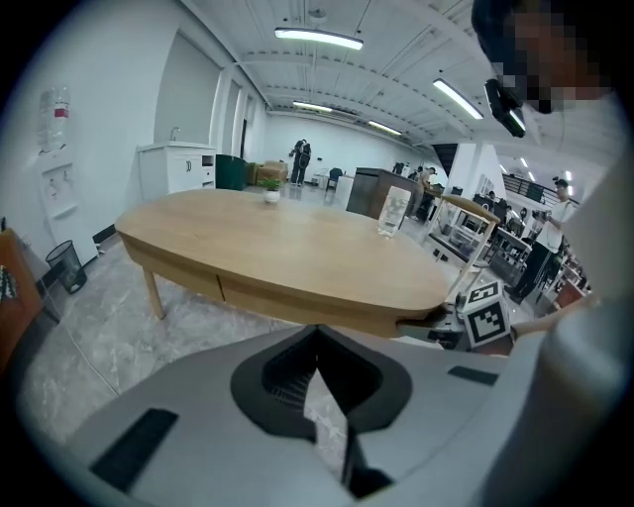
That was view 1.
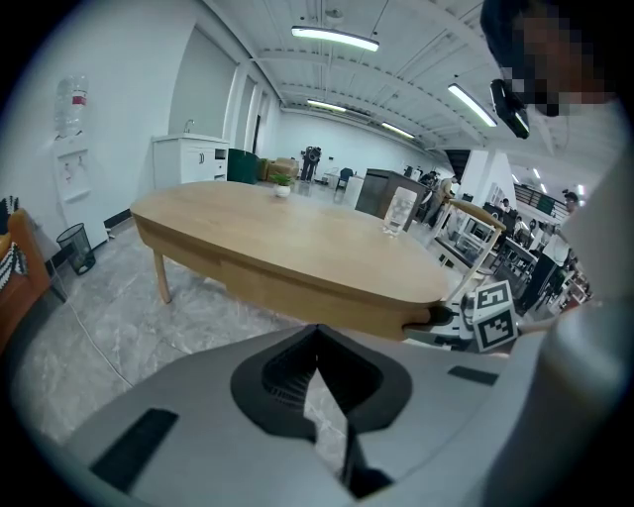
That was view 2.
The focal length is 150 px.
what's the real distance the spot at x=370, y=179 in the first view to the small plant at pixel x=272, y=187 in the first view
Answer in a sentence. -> A string stretched from the spot at x=370, y=179 in the first view to the small plant at pixel x=272, y=187 in the first view would measure 1386 millimetres.
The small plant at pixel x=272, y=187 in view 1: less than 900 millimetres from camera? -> Yes
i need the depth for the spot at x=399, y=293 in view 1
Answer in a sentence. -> Seen from the camera, the spot at x=399, y=293 in view 1 lies at a depth of 210 millimetres.
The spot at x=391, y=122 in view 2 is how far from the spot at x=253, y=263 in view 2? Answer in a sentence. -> The spot at x=253, y=263 in view 2 and the spot at x=391, y=122 in view 2 sit about 5726 millimetres from each other.
